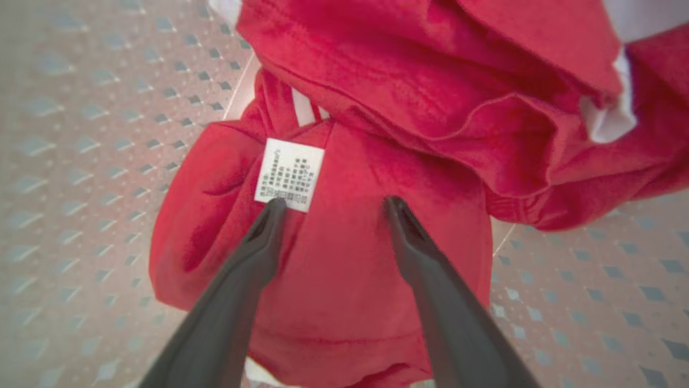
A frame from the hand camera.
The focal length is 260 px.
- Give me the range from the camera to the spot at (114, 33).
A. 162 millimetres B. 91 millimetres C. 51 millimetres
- B. 91 millimetres
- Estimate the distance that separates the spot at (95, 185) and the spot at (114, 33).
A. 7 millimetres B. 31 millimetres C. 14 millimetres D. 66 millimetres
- D. 66 millimetres
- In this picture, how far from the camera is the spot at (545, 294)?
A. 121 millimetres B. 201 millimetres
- A. 121 millimetres
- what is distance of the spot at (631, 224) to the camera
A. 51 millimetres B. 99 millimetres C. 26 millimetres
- B. 99 millimetres
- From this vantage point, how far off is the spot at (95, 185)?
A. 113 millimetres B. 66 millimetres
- A. 113 millimetres
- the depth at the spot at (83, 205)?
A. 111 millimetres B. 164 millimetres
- A. 111 millimetres
